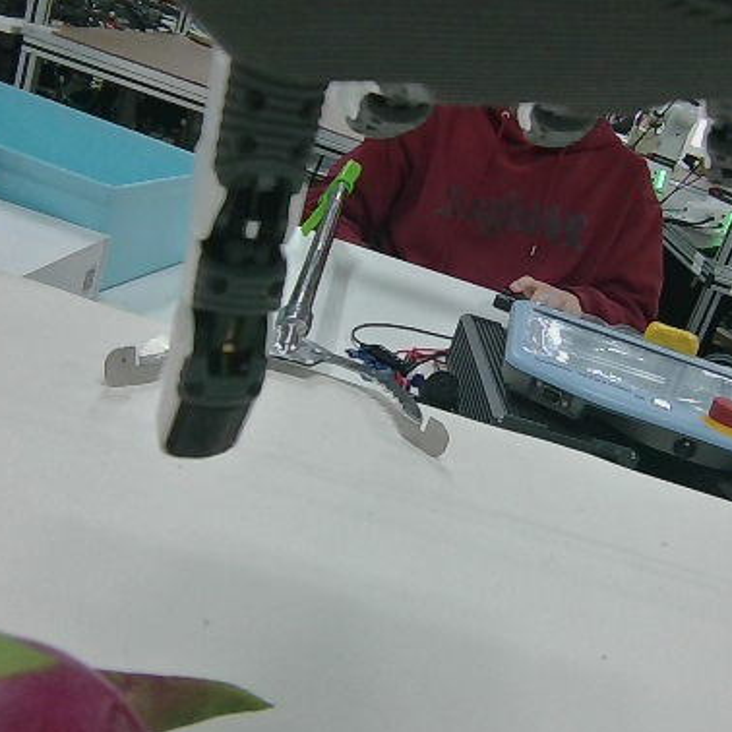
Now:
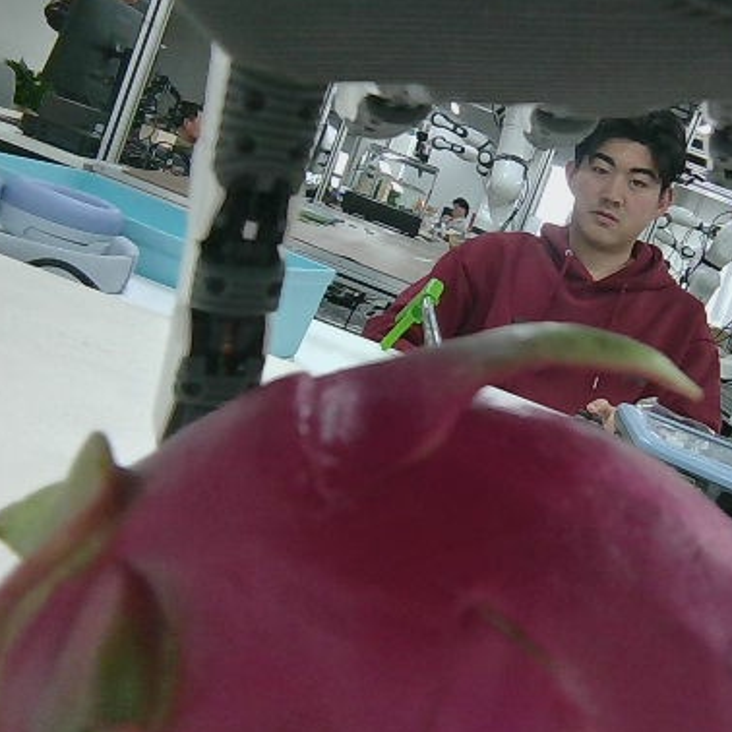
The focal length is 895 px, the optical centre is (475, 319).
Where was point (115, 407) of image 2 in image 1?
out of view
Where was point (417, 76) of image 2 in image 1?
on the gripper
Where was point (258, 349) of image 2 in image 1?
on the gripper
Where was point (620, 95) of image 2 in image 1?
on the gripper
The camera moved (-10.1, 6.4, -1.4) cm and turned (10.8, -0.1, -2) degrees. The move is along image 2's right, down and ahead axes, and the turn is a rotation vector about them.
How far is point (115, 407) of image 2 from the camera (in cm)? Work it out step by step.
Match in image 1: out of view, so can't triangulate
Estimated depth: about 37.3 cm
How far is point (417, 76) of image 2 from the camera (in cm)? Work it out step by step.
Match in image 1: it moves with the camera, so can't triangulate
Estimated depth: about 9.5 cm
